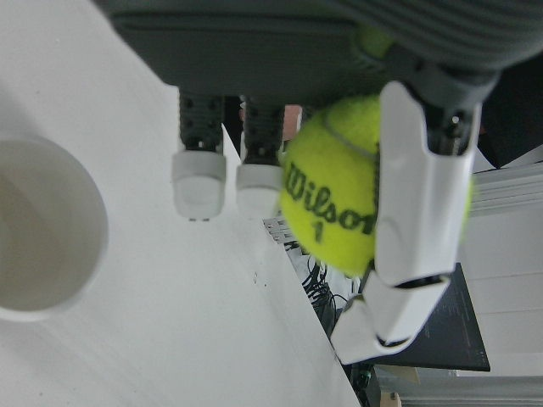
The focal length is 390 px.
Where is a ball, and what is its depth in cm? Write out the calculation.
Position in the image: (340, 203)
Edge pixels: (326, 263), (332, 104)
Size in the image = sqrt((332 - 326)**2 + (263 - 104)**2) = 159 px
Actual size ~ 4.1 cm
Distance = focal length * actual size / size in the image = 390 * 4.1 / 159 = 10.1 cm
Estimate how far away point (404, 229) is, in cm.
7.5
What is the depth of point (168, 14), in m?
0.075
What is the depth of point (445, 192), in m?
0.070
